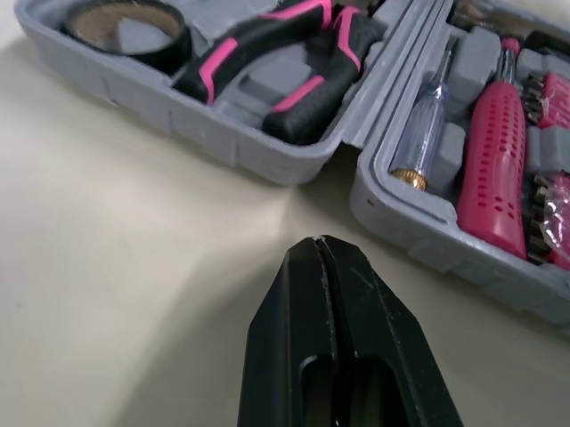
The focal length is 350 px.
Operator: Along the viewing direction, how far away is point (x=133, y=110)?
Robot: 0.118 m
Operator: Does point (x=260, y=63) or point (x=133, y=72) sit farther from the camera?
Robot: point (x=260, y=63)
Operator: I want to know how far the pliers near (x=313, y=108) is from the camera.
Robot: 0.116 m
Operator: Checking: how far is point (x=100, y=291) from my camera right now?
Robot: 0.092 m
